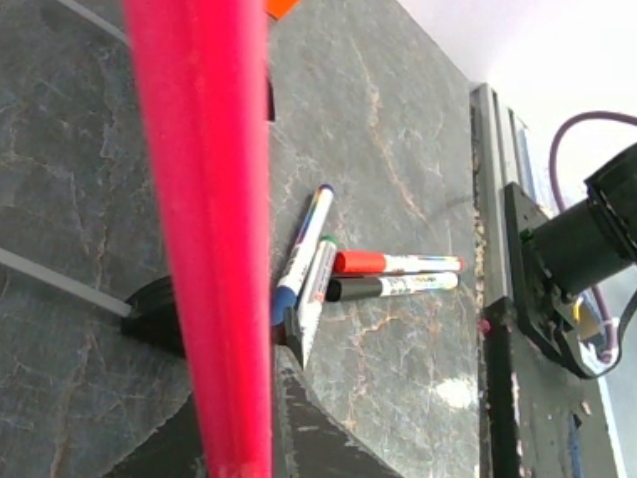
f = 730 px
Q1. What distance is the surface at (71, 275) from the camera at, in cm? Roughly is fine.
A1. about 25 cm

Q2. Could you check if the surface at (146, 391) is closer to the camera than 17 cm? Reply YES or NO.
A2. NO

Q3. Give the depth of the surface at (341, 29) relative to the camera. Report lengths in cm. Roughly is fine.
A3. about 59 cm

